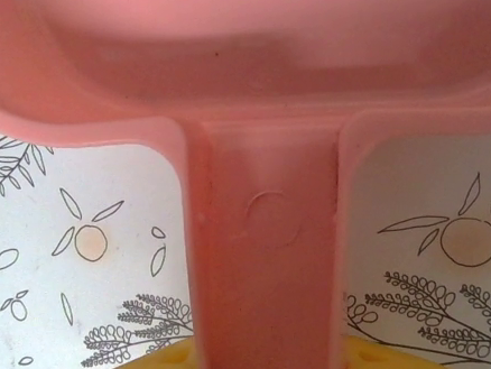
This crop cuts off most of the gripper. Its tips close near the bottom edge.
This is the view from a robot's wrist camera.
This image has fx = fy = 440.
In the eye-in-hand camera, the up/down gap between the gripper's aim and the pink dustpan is 59 millimeters up.
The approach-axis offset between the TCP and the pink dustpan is 33 millimeters.
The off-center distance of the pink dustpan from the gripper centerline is 3 millimeters left.
